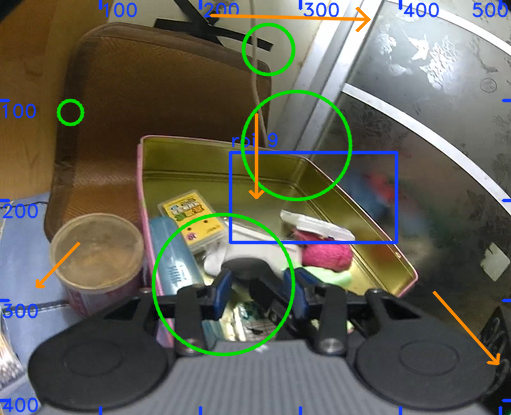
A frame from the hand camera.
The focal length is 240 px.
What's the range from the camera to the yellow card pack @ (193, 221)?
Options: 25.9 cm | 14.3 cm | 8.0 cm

25.9 cm

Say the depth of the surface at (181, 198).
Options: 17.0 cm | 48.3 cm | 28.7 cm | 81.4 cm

28.7 cm

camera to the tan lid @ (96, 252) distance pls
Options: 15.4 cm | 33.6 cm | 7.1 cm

15.4 cm

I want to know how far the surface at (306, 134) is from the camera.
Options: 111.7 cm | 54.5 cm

54.5 cm

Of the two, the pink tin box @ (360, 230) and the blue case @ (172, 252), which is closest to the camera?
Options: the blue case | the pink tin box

the blue case

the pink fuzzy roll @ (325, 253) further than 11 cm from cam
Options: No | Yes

Yes

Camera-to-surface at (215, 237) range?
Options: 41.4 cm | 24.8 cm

24.8 cm

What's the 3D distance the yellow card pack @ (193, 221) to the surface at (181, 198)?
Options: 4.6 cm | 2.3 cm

4.6 cm

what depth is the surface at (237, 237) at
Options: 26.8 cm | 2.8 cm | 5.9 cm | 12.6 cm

26.8 cm

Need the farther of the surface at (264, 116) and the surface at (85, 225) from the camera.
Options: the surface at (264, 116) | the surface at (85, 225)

the surface at (264, 116)

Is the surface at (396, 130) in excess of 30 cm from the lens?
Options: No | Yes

Yes

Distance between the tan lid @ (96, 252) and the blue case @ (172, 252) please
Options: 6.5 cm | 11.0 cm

6.5 cm

